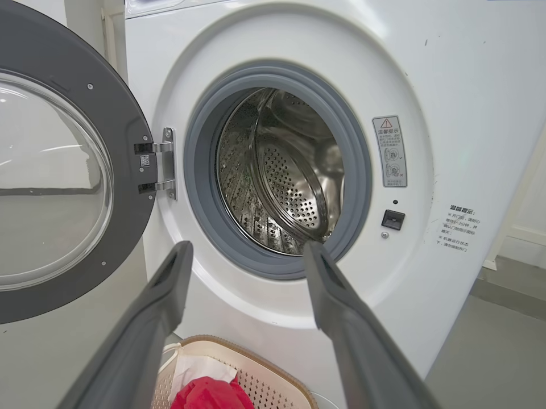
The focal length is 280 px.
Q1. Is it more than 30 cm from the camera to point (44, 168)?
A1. Yes.

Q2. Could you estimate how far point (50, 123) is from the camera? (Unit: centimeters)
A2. 37.8 cm.

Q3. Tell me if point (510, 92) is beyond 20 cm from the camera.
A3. Yes.

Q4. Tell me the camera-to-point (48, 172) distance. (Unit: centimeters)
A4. 39.2 cm.

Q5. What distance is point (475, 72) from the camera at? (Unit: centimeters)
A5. 29.2 cm.

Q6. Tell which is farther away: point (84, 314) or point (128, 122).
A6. Point (84, 314).

